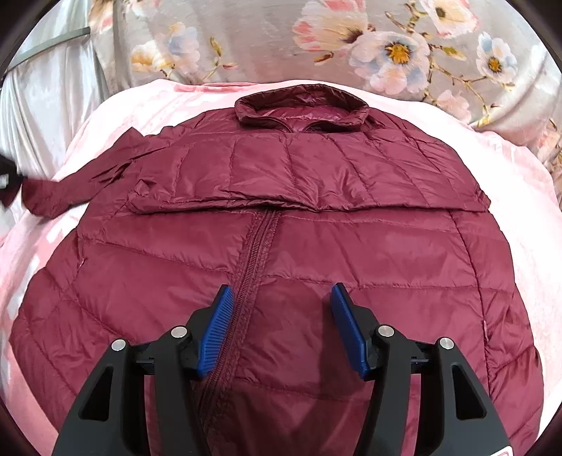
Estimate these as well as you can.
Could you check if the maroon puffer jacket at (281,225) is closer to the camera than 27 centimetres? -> Yep
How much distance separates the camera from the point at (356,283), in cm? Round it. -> 13
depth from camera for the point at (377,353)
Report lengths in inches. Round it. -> 3
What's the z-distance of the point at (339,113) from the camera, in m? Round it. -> 0.34
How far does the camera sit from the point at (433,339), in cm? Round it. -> 10
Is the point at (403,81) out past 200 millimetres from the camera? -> Yep
